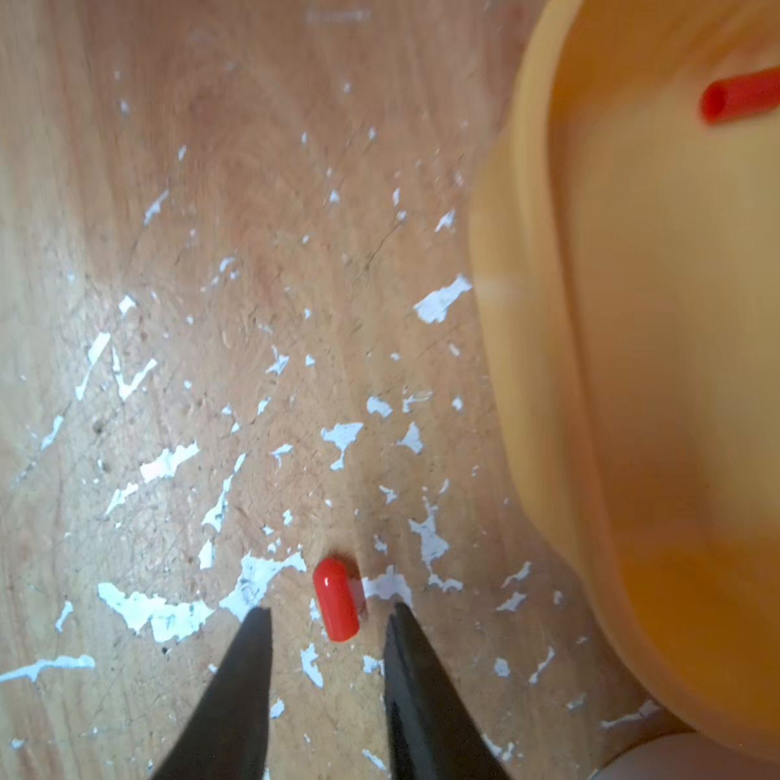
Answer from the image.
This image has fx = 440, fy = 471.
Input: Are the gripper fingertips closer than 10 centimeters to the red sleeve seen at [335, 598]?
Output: Yes.
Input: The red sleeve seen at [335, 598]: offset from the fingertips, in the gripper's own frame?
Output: Right: 0.1 centimeters, then down: 3.7 centimeters, then forward: 3.7 centimeters.
